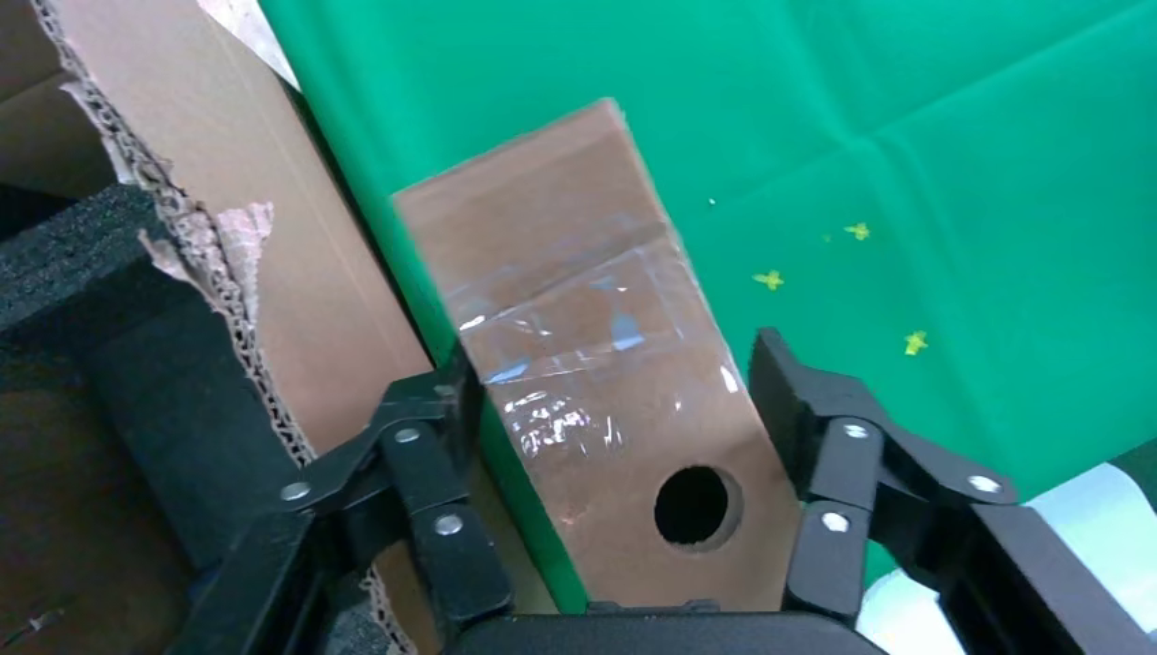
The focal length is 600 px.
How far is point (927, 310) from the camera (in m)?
0.39
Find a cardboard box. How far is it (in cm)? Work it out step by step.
Location: (540, 225)
Edge pixels: (509, 436), (720, 339)
Size in pixels = √((720 - 509)² + (436 - 339)²) = 232 px
Real size ≈ 5.2 cm
Distance = focal length × real size / size in pixels = 600 × 5.2 / 232 = 13.4 cm
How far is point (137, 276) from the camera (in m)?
0.31
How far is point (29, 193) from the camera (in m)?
0.34
